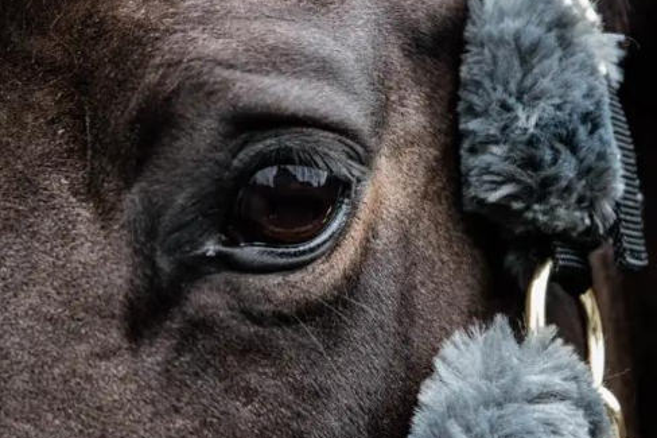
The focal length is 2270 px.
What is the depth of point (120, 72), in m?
0.66
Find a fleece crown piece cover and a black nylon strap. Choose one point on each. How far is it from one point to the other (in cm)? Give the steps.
Fleece crown piece cover: at (539, 113), depth ≈ 68.9 cm
Black nylon strap: at (630, 196), depth ≈ 72.3 cm
Offset in the image plane ≈ 3.8 cm
Depth offset = 72.3 − 68.9 = 3.4 cm
Straight-line distance = √(offset in the image plane² + depth offset²) = √(3.8² + 3.4²) = 5.1 cm
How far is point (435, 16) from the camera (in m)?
0.70
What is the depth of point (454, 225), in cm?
70.0
